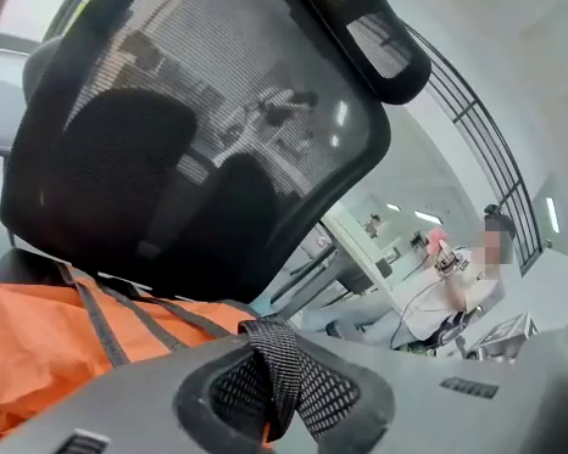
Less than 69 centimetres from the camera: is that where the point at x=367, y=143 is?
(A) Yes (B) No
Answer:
(A) Yes
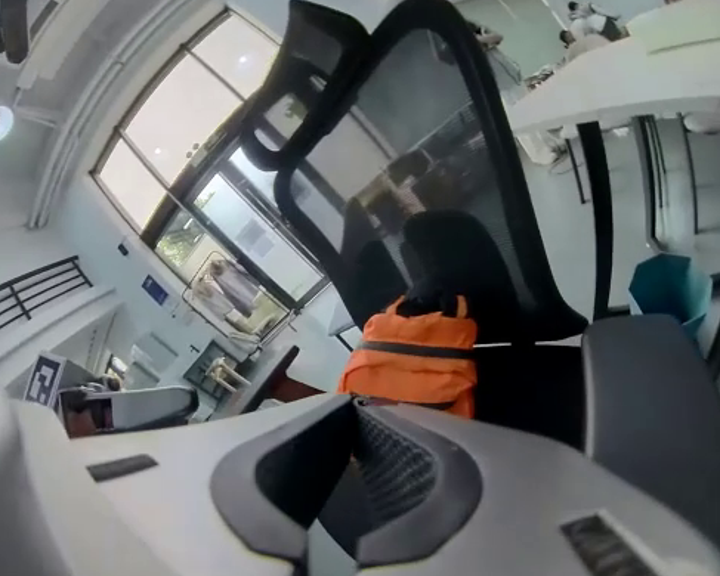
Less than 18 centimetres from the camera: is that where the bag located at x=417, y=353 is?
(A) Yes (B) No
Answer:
(B) No
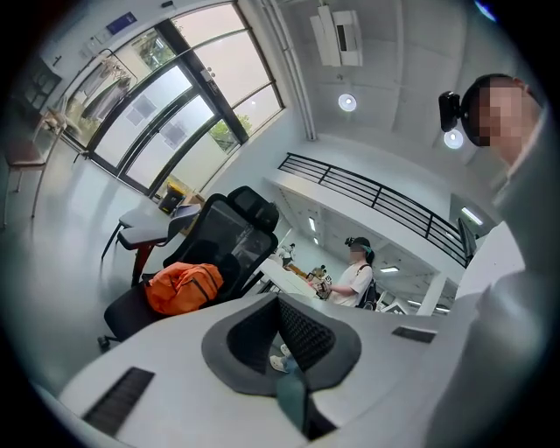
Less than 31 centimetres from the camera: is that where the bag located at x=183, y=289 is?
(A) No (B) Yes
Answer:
(A) No
